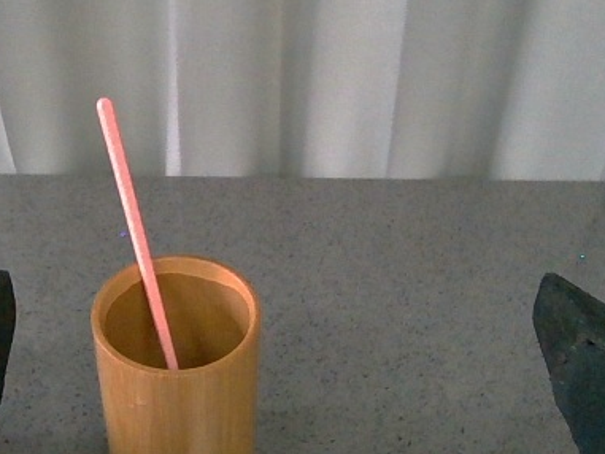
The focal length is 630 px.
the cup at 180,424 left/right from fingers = left: 1 inch
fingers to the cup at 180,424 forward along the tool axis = 4 inches
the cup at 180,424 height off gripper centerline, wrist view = down: 7 inches
